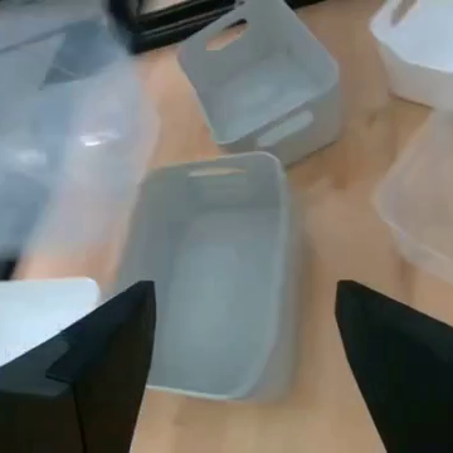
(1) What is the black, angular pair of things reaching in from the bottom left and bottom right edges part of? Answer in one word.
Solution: Gripper
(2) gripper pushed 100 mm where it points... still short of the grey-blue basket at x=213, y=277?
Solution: yep
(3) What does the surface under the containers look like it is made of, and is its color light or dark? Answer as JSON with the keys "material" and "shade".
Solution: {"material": "wood", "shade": "light"}
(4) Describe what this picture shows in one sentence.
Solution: Several empty grey, white and clear plastic containers sit on a light wooden surface, with the dark fingers of a gripper at the bottom corners.
